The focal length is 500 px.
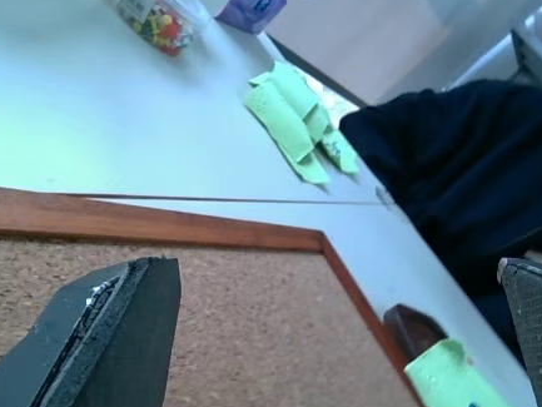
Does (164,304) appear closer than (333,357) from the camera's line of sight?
Yes

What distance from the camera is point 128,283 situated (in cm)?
7.8

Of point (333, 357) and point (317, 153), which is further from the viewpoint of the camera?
point (317, 153)

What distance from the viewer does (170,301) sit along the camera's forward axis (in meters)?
0.099

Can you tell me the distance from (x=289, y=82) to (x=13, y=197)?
0.383 m

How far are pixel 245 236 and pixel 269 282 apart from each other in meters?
0.028

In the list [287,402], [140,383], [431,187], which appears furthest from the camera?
[431,187]

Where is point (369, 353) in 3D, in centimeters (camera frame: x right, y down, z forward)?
(5.8, 8.8, 28.0)

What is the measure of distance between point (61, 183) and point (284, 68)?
14.27 inches

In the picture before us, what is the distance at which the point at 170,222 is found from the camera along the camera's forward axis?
0.219 m

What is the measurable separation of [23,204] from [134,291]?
0.355ft

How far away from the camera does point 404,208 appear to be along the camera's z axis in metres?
0.814

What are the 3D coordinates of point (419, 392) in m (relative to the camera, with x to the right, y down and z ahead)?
(0.091, 0.116, 0.290)

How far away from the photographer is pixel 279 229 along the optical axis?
30.1cm

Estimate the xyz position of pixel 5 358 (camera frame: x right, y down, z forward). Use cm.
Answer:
(-3.4, 2.0, 6.2)

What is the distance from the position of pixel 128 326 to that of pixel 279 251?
217 mm

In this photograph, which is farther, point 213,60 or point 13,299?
point 213,60

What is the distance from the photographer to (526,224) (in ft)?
2.418

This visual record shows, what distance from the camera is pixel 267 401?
18.8 centimetres

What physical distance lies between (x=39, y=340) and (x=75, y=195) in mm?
139

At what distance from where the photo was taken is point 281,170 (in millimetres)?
400

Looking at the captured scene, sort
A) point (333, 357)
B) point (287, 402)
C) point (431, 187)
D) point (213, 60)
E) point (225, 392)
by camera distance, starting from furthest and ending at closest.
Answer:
1. point (431, 187)
2. point (213, 60)
3. point (333, 357)
4. point (287, 402)
5. point (225, 392)

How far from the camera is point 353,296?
12.35 inches
